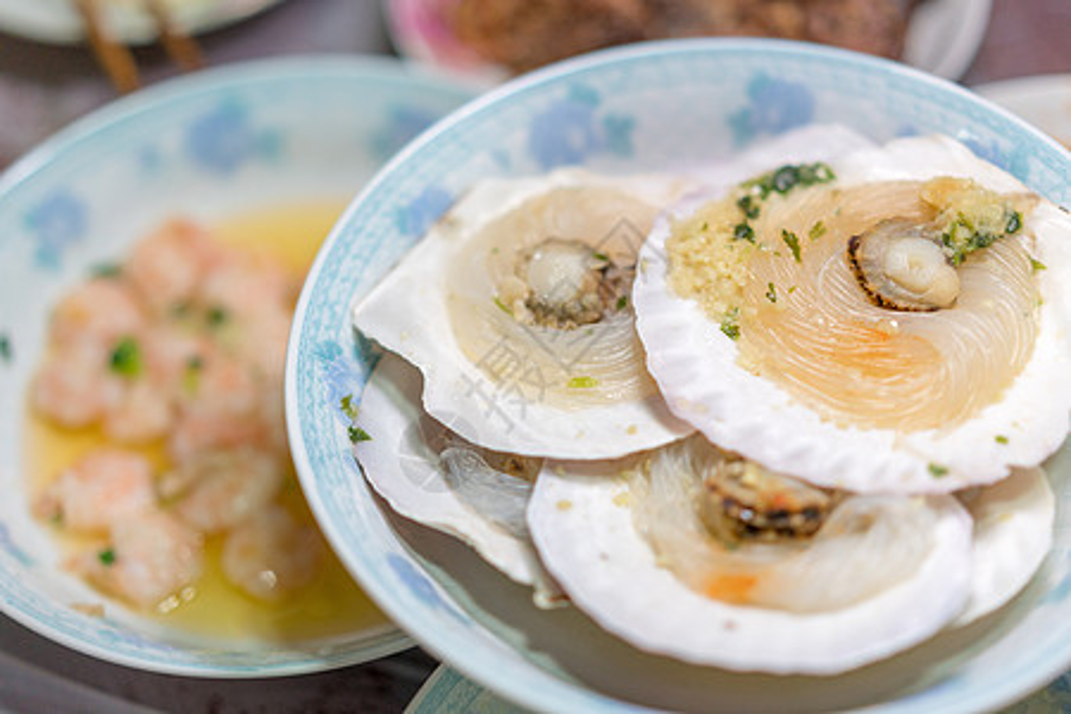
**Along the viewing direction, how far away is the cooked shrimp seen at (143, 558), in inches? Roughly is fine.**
About 17 in.

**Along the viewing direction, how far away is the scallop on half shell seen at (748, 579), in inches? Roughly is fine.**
About 12 in.

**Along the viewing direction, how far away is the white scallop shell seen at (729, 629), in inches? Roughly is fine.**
About 12 in.

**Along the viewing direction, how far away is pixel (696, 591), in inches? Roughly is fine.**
About 12 in.

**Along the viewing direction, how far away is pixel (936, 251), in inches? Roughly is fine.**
About 13 in.

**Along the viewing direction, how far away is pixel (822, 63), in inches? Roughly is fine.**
About 16 in.

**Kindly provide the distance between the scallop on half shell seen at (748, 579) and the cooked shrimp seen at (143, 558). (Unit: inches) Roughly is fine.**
~8 in

